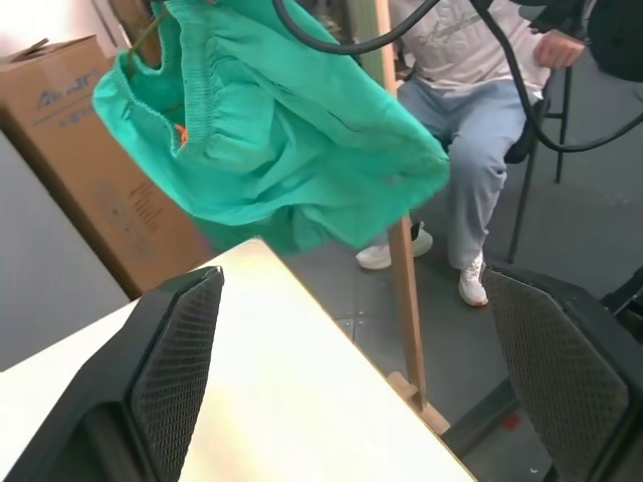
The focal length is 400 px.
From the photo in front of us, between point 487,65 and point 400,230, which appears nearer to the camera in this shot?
point 400,230

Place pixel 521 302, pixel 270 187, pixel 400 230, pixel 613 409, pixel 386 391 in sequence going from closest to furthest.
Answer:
1. pixel 613 409
2. pixel 521 302
3. pixel 386 391
4. pixel 270 187
5. pixel 400 230

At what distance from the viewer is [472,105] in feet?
3.592

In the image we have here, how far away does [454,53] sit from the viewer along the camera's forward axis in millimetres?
1129

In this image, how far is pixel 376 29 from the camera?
1.757 feet

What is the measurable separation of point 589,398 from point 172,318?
73 mm

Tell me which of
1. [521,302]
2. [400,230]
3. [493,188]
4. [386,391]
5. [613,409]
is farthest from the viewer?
[493,188]

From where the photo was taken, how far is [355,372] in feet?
1.048

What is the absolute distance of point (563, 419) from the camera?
72 mm

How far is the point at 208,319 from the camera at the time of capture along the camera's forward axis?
9.5cm

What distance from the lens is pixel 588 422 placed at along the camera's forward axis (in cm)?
6.6

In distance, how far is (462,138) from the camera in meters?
0.975

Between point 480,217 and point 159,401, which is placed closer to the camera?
point 159,401

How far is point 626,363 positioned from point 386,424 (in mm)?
248

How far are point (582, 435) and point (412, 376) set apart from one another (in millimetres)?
931

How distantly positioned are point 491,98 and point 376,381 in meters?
0.987

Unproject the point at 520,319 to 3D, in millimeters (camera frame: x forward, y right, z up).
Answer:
(87, 44, -17)

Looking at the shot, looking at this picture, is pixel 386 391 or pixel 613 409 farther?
pixel 386 391

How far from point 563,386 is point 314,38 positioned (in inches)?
10.64

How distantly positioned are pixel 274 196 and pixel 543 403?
0.359 m

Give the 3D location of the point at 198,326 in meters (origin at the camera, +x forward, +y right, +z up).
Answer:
(0.086, -0.027, -0.018)

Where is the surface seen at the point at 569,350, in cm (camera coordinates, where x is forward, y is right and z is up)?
(7.0, 4.4, -1.9)

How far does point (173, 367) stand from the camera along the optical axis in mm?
72
